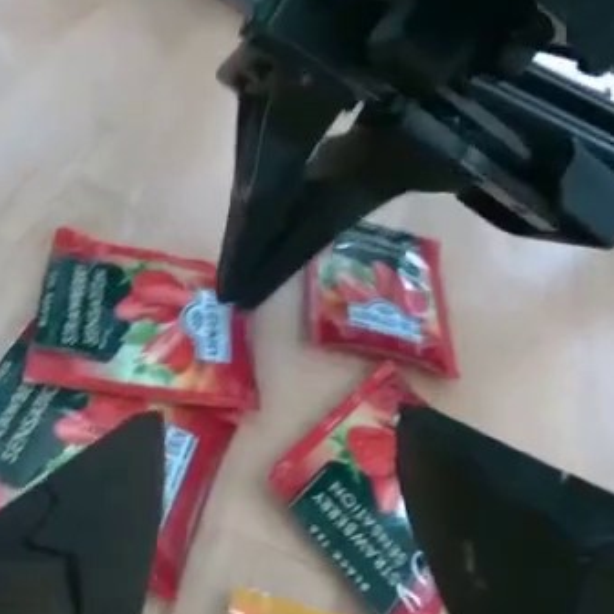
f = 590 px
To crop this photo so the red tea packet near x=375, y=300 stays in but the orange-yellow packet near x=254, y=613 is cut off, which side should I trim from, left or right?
left

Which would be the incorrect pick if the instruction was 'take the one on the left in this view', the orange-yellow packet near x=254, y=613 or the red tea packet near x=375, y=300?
the red tea packet

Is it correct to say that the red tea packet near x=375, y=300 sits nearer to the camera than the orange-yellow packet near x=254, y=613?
no

